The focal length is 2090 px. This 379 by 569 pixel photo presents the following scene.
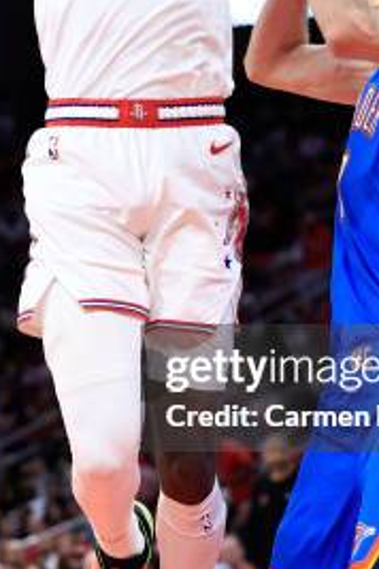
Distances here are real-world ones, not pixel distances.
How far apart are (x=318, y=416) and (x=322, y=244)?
19.6 m

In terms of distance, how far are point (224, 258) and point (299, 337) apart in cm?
820

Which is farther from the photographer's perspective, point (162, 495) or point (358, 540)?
point (162, 495)

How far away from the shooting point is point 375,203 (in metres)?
6.19

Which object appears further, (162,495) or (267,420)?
(267,420)

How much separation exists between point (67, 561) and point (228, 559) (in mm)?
1694

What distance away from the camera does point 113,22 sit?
6586mm

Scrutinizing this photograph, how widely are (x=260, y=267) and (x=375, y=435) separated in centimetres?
2049

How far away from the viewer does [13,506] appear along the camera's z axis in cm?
2220

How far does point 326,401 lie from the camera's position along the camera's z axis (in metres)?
6.09

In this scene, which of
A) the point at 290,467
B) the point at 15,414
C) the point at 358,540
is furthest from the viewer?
the point at 15,414

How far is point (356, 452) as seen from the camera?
598 centimetres

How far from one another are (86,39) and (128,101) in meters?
0.24

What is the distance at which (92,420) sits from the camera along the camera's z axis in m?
6.41

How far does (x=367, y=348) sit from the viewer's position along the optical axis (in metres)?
6.02

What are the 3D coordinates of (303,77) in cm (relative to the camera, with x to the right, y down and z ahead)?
(38, -69, 695)

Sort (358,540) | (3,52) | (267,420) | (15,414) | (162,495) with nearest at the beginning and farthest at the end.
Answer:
(358,540), (162,495), (267,420), (15,414), (3,52)

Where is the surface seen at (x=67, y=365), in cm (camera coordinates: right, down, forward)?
(-38, 25, 646)

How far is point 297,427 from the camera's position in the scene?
13793 mm

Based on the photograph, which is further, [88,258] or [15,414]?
[15,414]

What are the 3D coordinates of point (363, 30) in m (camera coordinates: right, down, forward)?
(0.48, -0.71, 5.80)

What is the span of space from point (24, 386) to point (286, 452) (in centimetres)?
1071

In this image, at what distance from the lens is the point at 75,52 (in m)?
6.65
